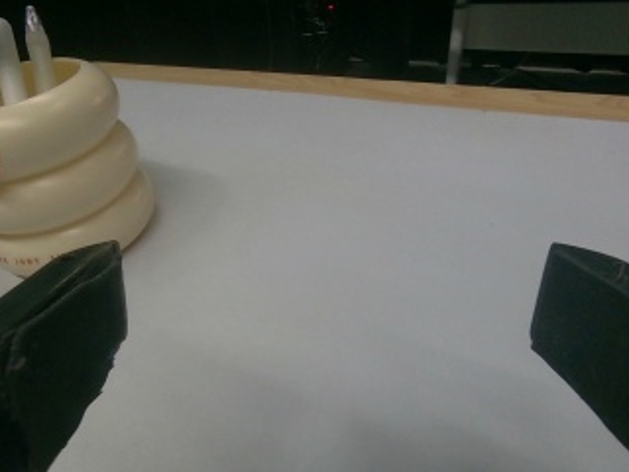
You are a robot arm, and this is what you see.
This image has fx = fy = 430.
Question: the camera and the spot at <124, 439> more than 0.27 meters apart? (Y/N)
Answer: N

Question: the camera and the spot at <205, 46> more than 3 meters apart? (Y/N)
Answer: N

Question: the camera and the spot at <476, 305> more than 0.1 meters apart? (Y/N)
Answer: Y

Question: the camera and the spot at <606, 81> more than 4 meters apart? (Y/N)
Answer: N

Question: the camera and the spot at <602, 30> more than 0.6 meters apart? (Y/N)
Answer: Y

